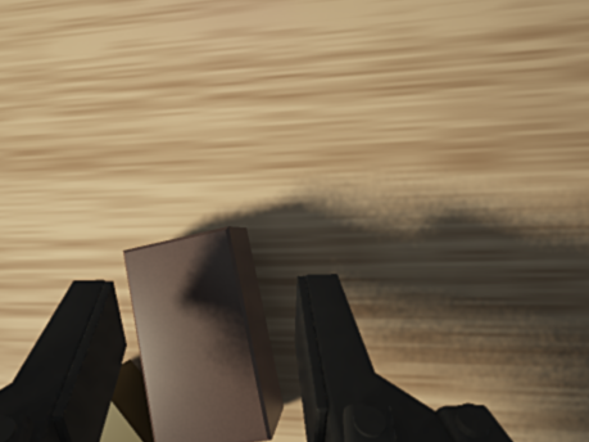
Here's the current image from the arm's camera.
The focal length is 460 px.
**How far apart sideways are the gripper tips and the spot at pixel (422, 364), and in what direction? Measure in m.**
right: 0.06 meters

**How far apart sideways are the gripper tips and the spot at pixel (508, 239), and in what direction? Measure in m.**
right: 0.08 meters

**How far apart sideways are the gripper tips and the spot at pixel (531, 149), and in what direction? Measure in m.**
right: 0.09 meters

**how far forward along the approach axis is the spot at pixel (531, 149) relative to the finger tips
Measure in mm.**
about 44 millimeters

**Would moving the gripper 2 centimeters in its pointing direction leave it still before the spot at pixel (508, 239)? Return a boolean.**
true

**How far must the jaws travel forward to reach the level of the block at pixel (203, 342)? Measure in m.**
about 0.01 meters

